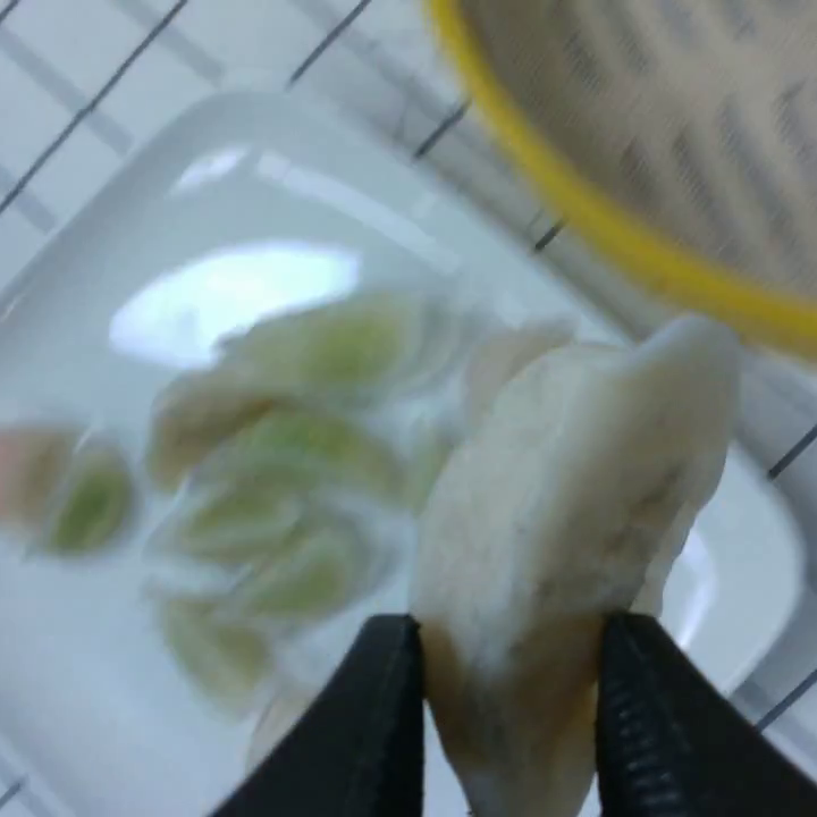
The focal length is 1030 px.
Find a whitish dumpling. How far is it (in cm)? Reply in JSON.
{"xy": [213, 401], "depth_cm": 30.0}
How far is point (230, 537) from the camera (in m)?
0.308
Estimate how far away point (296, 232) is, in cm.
30.1
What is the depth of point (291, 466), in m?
0.298
